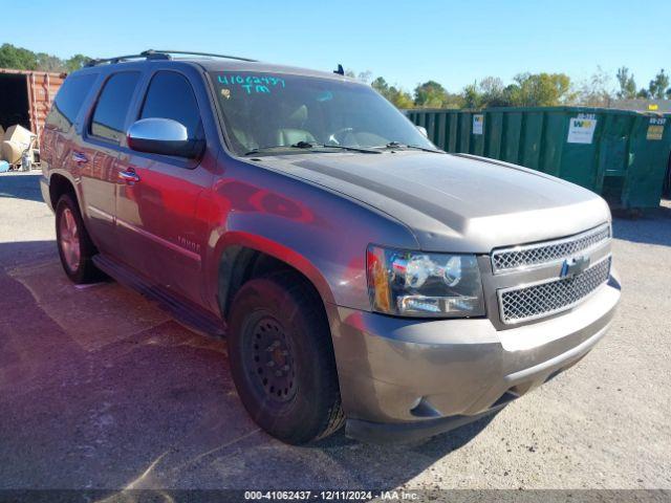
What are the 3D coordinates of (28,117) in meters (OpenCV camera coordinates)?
(-10.79, -4.71, 19.64)

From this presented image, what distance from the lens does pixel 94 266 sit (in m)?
5.15

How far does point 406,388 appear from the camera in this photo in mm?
2242

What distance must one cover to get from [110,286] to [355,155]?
3.13 m

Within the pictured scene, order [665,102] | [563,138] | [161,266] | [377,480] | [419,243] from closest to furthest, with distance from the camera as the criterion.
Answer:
[419,243] < [377,480] < [161,266] < [563,138] < [665,102]

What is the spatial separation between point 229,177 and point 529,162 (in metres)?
9.30

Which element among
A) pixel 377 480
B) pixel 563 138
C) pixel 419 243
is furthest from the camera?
pixel 563 138

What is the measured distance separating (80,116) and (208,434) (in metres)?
3.26

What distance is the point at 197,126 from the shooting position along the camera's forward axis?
11.0 feet

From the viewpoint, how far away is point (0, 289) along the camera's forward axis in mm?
5250

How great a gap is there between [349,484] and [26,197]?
10.7m

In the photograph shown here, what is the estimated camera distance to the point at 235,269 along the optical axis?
3080mm

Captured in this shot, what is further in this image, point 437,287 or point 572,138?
point 572,138

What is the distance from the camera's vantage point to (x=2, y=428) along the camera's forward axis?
2986 millimetres

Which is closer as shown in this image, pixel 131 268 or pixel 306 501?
pixel 306 501

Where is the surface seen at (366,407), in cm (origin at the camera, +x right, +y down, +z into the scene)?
(13, 65, 234)

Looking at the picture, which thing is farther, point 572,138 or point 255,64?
point 572,138

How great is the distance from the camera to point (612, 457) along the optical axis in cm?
287

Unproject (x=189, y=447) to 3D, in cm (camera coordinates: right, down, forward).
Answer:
(-74, 100, 284)

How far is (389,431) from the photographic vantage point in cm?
233

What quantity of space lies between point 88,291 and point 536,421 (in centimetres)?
401

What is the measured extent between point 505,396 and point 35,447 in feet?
7.61

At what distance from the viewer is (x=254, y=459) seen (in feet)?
9.04
